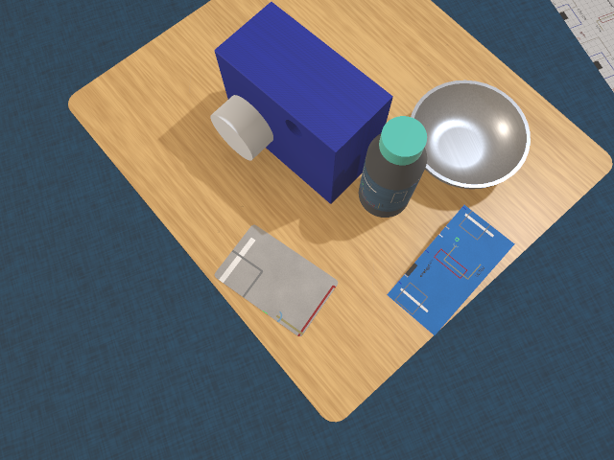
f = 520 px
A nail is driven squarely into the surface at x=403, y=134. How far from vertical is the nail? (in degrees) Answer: 0
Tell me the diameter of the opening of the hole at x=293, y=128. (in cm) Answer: 1.6
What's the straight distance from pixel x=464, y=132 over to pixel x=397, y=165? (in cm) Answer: 13.1
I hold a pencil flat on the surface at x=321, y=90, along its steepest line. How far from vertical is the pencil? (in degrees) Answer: 90
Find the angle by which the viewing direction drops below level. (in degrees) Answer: 72
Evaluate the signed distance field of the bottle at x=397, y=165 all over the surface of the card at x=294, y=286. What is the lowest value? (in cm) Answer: 6.3
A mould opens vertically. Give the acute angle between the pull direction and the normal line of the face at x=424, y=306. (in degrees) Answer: 18
